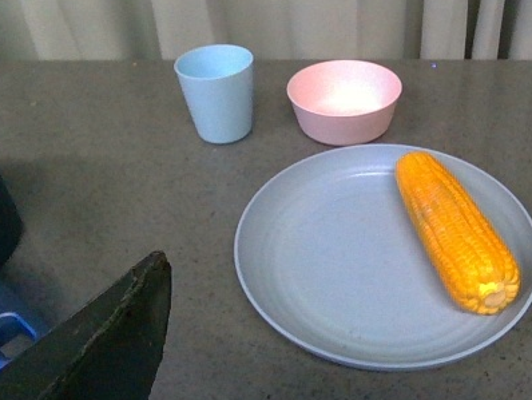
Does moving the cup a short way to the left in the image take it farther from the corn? Yes
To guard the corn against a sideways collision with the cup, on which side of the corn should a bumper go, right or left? Left
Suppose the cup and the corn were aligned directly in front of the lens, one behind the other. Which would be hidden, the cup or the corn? The cup
